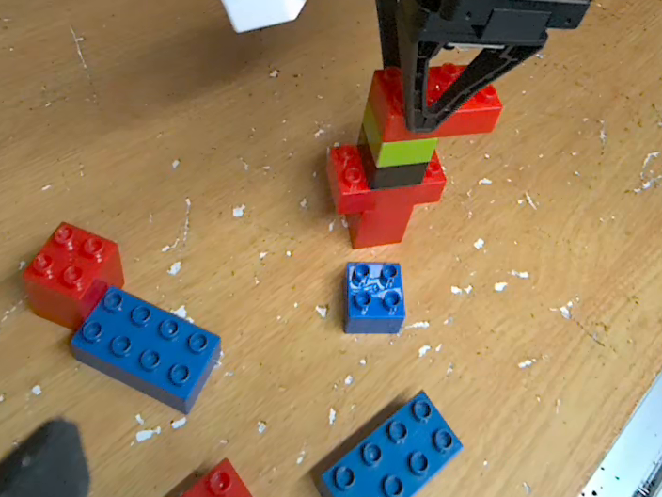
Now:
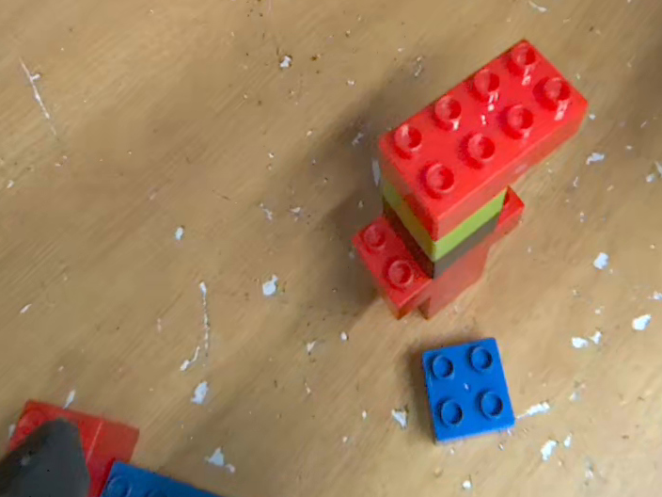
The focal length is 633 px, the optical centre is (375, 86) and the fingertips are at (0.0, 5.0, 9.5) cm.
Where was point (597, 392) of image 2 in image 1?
[463, 322]
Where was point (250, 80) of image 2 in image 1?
[245, 79]
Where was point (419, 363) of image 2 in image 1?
[343, 274]
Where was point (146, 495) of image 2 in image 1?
[133, 309]
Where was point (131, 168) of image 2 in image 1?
[144, 115]
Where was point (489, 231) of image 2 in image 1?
[418, 177]
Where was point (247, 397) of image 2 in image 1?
[210, 278]
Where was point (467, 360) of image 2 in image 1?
[380, 274]
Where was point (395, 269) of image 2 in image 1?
[349, 173]
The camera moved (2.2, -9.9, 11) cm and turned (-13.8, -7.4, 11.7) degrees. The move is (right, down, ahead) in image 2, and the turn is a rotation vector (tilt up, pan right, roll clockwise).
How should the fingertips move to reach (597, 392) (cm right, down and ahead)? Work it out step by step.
Match in image 1: (463, 322)
Lens distortion: small
With the camera's turn undone = (463, 322) rotated by (13.8, 7.4, -11.7) degrees = (571, 135)
Parallax in y = 135 − 392 = -257 px
Pixels from centre = 135 − 86 = 49 px
Depth = (focal length × move down − pixels from centre × move ahead) / parallax = (633 × (-9.9) − 49 × 11) / (-257) = (-6266.7 − 539) / (-257) = -6805.7 / (-257) = 26.5 cm
Right of the camera ≈ 9.3 cm
Down from the camera ≈ 12.0 cm
From the fingertips = (right, down, depth) − fingertips = (9.3, 12.0, 26.5) − (0.0, 5.0, 9.5) = (9.3, 7.0, 17.0) cm
Is that point where the fingertips would close? no
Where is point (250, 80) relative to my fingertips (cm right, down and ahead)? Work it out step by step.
Match in image 1: (245, 79)
Lens distortion: small
With the camera's turn undone = (245, 79) rotated by (13.8, 7.4, -11.7) degrees = (311, -56)
Parallax in y = -56 − 80 = -136 px
Pixels from centre = -56 − 86 = -142 px
Depth = (focal length × move down − pixels from centre × move ahead) / parallax = (633 × (-9.9) − (-142) × 11) / (-136) = (-6266.7 − (-1562)) / (-136) = -4704.7 / (-136) = 34.6 cm
Right of the camera = (x − centre x) × depth / focal length = (250 − 375) × 34.6 / 633 = -6.8 cm
Down from the camera = (y − centre y) × depth / focal length = (80 − 86) × 34.6 / 633 = -0.3 cm
From the fingertips = (right, down, depth) − fingertips = (-6.8, -0.3, 34.6) − (0.0, 5.0, 9.5) = (-6.8, -5.3, 25.1) cm
Is that point where the fingertips would close? no
